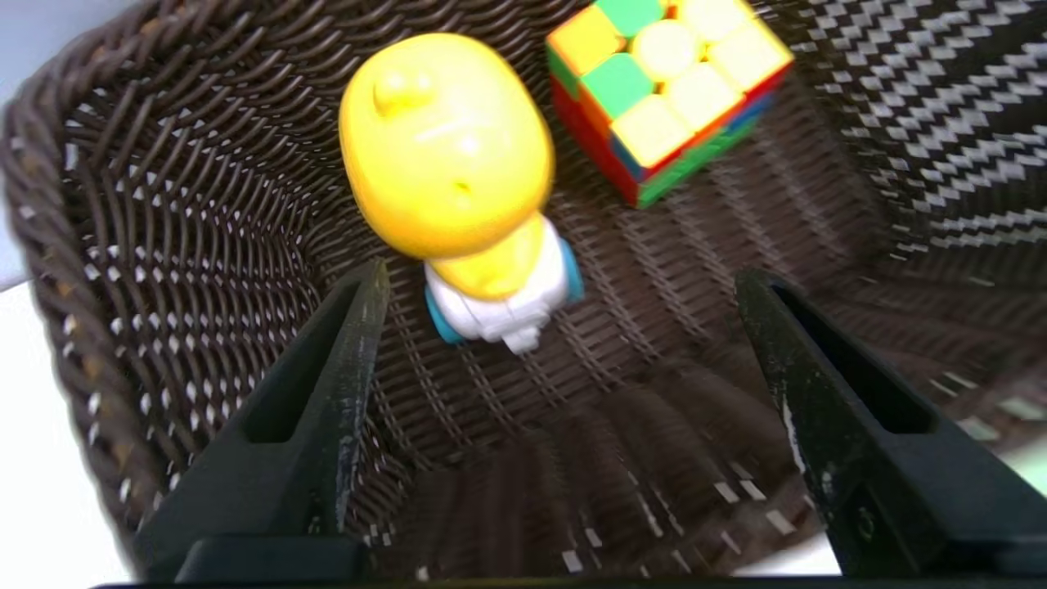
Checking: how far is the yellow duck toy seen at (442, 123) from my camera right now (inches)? 4.3
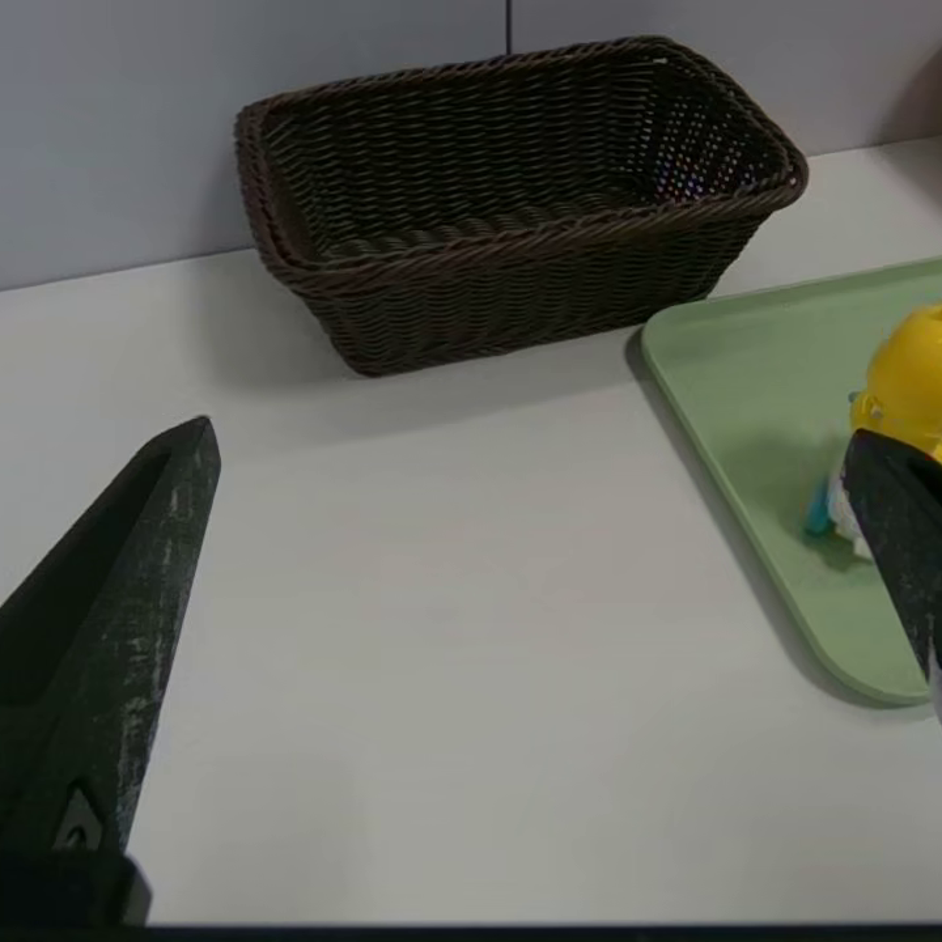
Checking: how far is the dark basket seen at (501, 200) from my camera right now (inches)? 23.1
